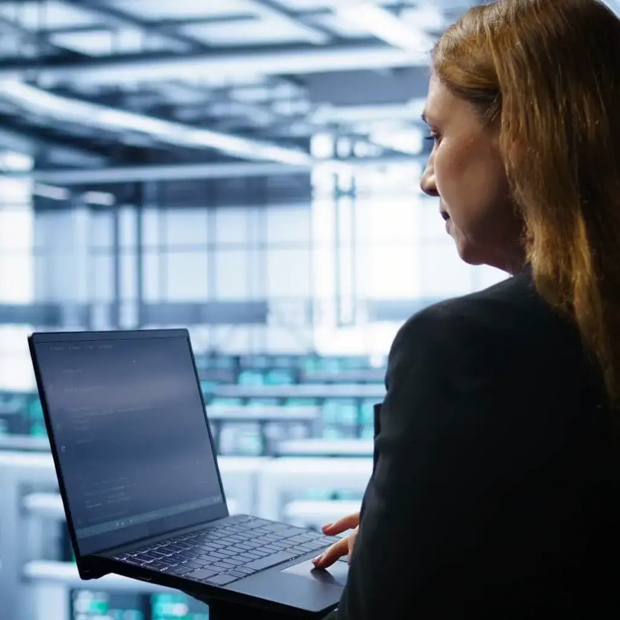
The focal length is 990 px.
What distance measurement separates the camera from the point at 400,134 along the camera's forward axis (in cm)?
1248

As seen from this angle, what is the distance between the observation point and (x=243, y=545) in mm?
1209

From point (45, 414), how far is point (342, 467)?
1.24m

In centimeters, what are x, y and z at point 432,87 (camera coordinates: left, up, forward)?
(-12, 21, 93)

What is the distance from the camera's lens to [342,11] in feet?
12.9

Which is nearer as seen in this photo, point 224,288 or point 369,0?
point 369,0

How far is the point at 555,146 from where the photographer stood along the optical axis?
81cm

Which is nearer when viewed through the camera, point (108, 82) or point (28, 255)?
point (108, 82)

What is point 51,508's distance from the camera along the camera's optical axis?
2365mm

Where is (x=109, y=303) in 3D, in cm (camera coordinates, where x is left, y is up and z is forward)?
(351, 12, 1734)

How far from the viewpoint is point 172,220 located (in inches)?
659

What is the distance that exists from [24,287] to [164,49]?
10849 mm

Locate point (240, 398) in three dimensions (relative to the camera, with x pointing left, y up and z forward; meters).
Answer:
(0.63, -0.80, 9.02)

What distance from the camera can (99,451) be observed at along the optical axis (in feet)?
3.87

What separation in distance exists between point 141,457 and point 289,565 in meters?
0.24

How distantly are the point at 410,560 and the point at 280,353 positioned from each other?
16378mm

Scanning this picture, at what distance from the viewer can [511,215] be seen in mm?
882

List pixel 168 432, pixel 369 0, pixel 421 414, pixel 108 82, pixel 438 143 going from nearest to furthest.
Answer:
pixel 421 414 < pixel 438 143 < pixel 168 432 < pixel 369 0 < pixel 108 82

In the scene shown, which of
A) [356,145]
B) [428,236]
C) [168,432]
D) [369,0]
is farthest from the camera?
[428,236]

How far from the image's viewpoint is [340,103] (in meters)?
7.14

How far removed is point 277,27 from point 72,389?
20.6 feet

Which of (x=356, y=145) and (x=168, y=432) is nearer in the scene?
(x=168, y=432)

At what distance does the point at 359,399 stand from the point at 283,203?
27.9 feet
